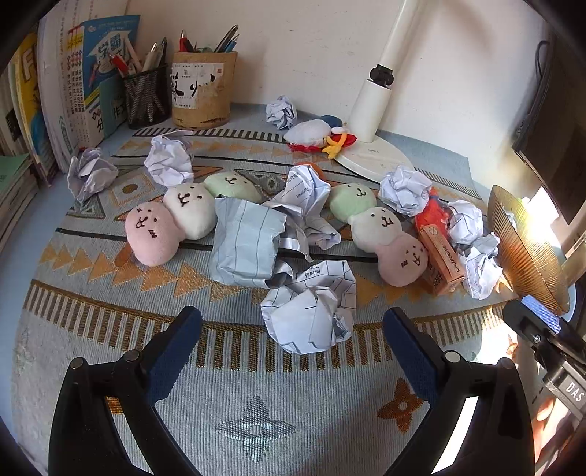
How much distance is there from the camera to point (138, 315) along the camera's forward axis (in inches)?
4.73

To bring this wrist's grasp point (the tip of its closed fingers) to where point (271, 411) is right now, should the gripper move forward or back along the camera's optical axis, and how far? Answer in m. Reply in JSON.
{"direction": "back", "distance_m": 0.026}

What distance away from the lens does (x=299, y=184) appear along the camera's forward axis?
17.9 cm

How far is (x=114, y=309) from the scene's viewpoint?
0.116 m

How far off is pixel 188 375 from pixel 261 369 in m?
0.045

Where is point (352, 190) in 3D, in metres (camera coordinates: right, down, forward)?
(0.057, -0.049, 0.197)

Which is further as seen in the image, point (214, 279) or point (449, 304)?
point (449, 304)

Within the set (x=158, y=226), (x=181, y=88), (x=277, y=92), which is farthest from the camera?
(x=277, y=92)

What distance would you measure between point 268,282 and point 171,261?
8.2cm

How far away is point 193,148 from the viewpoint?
24.7 centimetres

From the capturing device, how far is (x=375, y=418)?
10.7cm

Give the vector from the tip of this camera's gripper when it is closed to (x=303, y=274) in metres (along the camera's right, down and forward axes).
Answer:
(0.009, -0.015, 0.019)

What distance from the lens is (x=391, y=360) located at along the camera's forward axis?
135mm

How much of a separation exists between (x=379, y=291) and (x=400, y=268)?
0.085 feet

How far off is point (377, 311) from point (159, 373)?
15.1 cm

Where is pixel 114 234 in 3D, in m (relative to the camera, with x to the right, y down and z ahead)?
(-0.151, -0.008, 0.151)

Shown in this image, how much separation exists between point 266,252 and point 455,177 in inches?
19.33

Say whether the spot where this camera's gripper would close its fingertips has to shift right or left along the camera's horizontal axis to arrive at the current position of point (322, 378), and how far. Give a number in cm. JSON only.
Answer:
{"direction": "right", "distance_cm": 2.1}

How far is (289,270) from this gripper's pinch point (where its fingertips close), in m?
0.020

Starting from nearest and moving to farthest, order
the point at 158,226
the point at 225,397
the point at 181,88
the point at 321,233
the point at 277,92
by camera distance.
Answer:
the point at 225,397 → the point at 158,226 → the point at 321,233 → the point at 181,88 → the point at 277,92

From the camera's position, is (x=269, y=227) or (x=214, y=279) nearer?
(x=269, y=227)

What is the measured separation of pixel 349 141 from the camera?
0.263 m

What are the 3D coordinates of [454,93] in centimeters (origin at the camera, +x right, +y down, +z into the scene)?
(33.4, -30.7, 28.6)

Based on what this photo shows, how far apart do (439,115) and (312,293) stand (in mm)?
474

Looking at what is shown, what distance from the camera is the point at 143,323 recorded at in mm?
118

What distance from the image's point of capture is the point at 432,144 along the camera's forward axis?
1.285 ft

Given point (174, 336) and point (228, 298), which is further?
point (228, 298)
